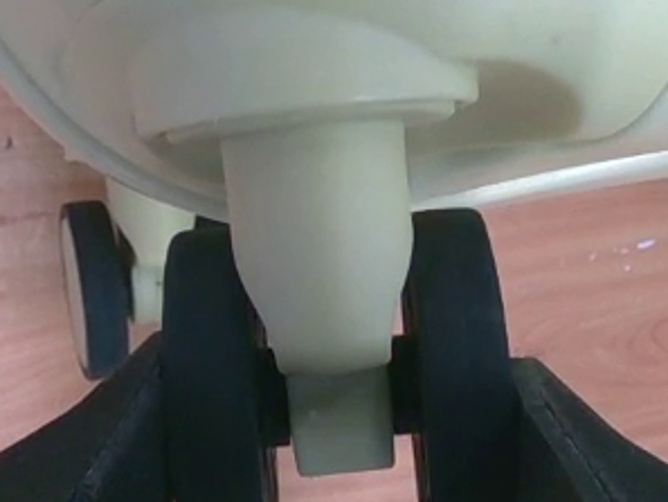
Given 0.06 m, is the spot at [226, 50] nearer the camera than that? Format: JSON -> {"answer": false}
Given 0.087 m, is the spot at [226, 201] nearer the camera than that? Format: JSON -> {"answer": false}
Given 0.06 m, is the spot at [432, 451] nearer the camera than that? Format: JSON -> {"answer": false}
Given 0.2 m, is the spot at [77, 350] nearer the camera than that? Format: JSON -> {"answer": false}
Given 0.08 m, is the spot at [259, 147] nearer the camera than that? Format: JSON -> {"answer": false}
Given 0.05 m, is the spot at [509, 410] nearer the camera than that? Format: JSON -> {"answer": false}
